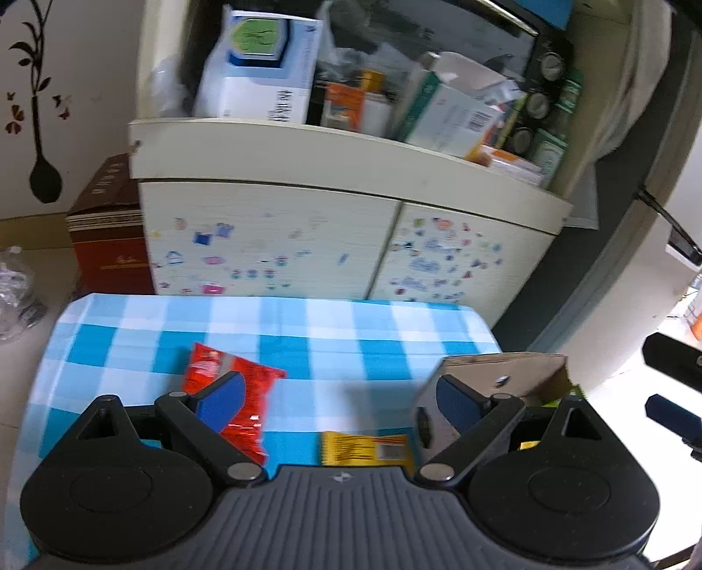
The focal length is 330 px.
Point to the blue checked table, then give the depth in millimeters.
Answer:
(289,333), 353 millimeters

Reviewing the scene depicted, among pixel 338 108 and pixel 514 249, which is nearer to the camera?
pixel 338 108

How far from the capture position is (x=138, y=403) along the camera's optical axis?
0.250 m

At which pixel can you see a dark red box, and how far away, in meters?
(109, 228), 0.440 meters

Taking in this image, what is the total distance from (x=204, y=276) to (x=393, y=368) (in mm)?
235

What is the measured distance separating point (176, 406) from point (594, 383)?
3.220 ft

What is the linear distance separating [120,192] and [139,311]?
10.93 inches

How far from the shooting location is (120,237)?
0.458 meters

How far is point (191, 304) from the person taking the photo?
13.71 inches

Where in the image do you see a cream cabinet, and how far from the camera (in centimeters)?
(306, 236), 33.8 centimeters

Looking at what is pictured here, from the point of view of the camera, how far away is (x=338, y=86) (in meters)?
0.257

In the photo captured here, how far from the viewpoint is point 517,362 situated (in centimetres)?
29.2

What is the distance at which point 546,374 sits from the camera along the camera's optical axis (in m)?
0.321

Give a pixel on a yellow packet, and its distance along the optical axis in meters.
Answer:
[363, 447], 0.263 meters

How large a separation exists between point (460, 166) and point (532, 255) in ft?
0.692

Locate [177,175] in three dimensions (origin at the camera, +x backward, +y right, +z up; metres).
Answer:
(-0.258, -0.150, 0.114)

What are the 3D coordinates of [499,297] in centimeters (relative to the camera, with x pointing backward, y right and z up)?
(-47.7, 25.1, 0.4)

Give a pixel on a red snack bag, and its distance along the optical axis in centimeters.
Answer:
(259, 394), 26.2 centimeters

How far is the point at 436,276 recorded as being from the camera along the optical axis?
416mm

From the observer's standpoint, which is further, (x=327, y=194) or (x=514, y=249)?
(x=514, y=249)

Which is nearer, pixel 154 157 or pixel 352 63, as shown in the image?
pixel 154 157

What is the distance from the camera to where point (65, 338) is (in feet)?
0.881
